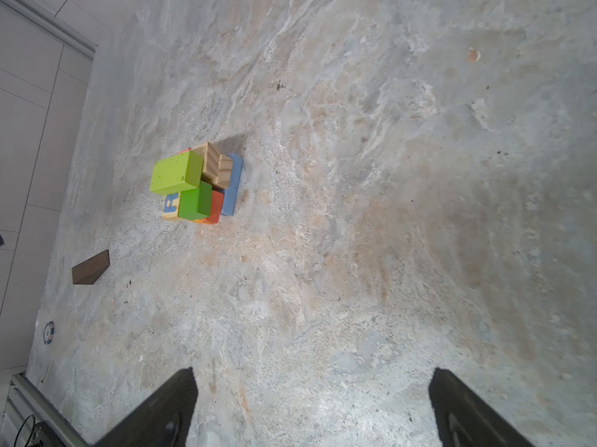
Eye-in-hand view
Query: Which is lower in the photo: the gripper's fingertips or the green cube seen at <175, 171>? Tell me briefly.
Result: In the photo, the gripper's fingertips appear lower than the green cube seen at <175, 171>.
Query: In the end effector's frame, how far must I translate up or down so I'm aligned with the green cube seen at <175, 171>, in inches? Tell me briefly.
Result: The gripper should go 1.4 in up.
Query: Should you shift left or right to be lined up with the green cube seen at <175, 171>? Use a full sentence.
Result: Relative to the end effector, the green cube seen at <175, 171> falls on the left.
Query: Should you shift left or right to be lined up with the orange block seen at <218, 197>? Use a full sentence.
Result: Relative to the end effector, the orange block seen at <218, 197> falls on the left.
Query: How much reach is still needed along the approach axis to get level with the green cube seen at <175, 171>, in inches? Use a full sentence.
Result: Along where the gripper points, the separation between its tips and the green cube seen at <175, 171> is 7.0 in.
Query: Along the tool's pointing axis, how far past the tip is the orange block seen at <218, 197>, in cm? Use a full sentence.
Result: For the fingertips to be even with the orange block seen at <218, 197>, the arm must advance 18.9 cm.
